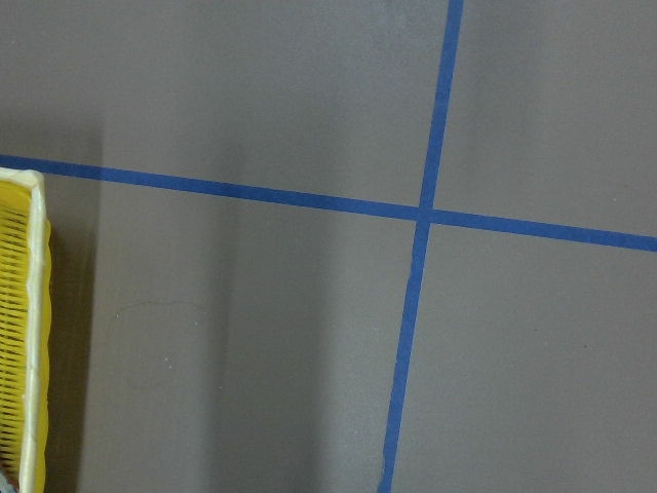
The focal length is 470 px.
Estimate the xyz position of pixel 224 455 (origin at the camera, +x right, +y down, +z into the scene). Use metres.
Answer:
(-0.082, 0.165, 0.370)

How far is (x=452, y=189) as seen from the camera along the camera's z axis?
0.342 metres

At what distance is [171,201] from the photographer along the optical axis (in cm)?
36.0

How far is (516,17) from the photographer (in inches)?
12.99

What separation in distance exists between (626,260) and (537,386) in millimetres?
110

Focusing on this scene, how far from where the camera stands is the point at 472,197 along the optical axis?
34.1 centimetres

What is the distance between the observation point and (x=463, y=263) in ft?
1.131

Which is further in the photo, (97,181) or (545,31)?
(97,181)

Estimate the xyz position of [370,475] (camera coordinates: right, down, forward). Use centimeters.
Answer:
(3.2, 17.6, 36.1)

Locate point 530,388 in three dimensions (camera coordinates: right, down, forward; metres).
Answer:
(0.147, 0.105, 0.346)

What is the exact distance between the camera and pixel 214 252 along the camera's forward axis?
360 millimetres

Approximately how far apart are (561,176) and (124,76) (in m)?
0.329

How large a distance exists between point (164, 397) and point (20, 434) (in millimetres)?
116

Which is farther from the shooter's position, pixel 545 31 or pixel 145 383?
pixel 145 383

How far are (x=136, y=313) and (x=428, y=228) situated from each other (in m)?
0.232

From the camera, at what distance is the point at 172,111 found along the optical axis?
35.6 centimetres

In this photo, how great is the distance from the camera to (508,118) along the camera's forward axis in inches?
13.19

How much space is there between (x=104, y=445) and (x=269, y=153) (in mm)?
265

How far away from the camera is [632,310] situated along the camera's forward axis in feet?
1.102

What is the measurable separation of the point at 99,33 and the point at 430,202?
0.919 ft
